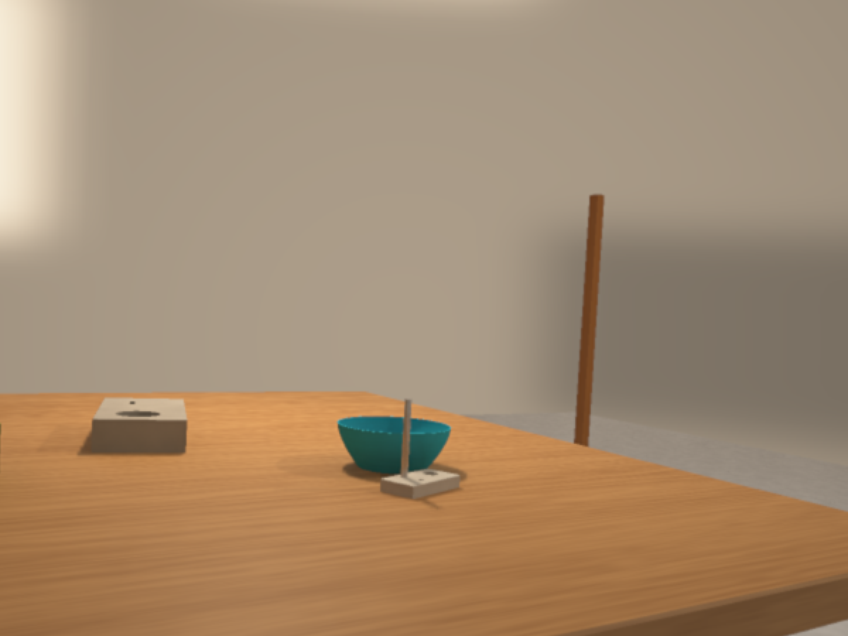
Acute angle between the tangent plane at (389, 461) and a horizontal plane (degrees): 57 degrees
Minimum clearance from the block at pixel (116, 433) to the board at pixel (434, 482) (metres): 0.218 m
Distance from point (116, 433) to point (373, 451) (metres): 0.241 m
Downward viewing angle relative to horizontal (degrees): 1 degree
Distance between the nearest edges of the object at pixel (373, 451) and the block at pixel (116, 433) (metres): 0.142 m
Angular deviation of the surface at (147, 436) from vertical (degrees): 0 degrees
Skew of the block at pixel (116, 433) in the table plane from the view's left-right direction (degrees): 72 degrees
